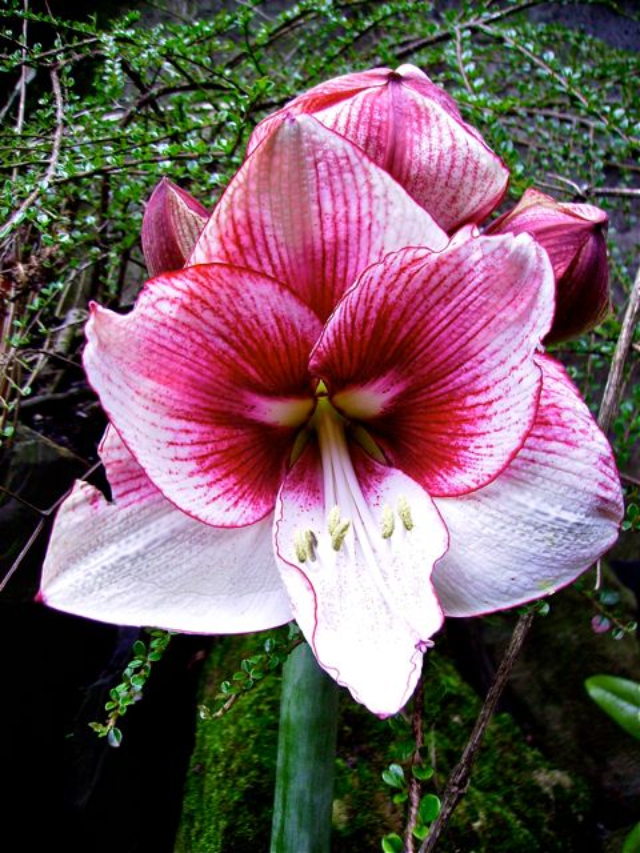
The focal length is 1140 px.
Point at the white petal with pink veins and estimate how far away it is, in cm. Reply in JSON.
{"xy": [360, 572], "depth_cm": 34.1}
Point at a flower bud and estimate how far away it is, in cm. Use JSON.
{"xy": [408, 137], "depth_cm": 34.9}
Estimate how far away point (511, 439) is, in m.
0.324
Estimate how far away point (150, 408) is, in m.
0.316
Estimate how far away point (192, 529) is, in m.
0.343
